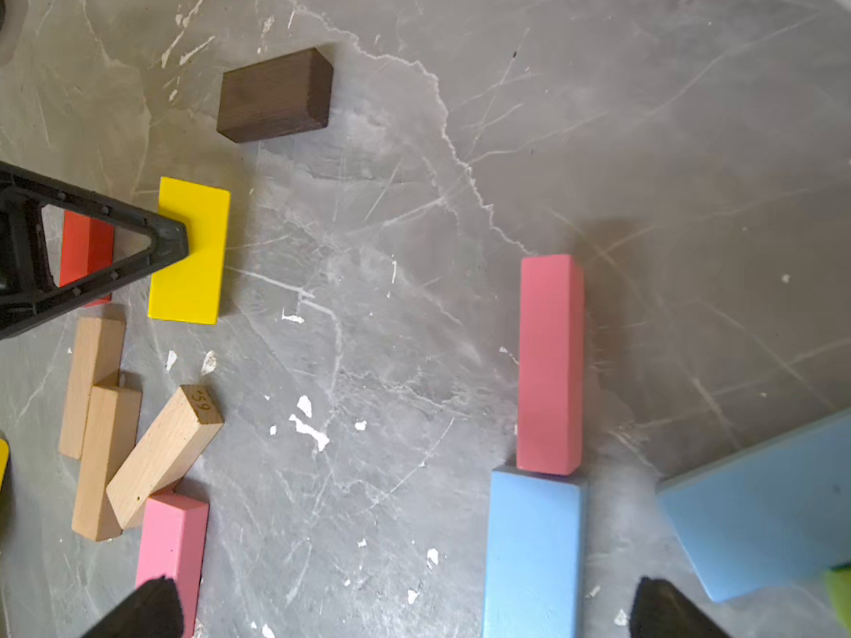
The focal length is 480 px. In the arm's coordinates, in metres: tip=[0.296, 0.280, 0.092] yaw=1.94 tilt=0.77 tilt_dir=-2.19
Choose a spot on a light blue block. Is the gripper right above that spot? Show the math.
Light blue block: at (531, 583)
Going straight down, the gripper lands at: (499, 532)
Gap right in the picture ≈ 0.010 m
Gap up in the picture ≈ -0.013 m
Picture right, in the arm's axes = (cos(yaw), sin(yaw)) = (cos(1.94), sin(1.94)) = (-0.361, 0.933)
Picture up, in the arm's axes = (-sin(yaw), cos(yaw)) = (-0.933, -0.361)
Move = gap right × picture right + gap up × picture up = 0.010 × (-0.361, 0.933) + (-0.013) × (-0.933, -0.361) = (0.009, 0.014) m
Target = tip + move = (0.296, 0.280) + (0.009, 0.014) = (0.305, 0.294) m
Length of the move = √(0.009² + 0.014²) = 0.017 m
Lined up (within 0.02 m)? 0.017 < 0.02, so yes
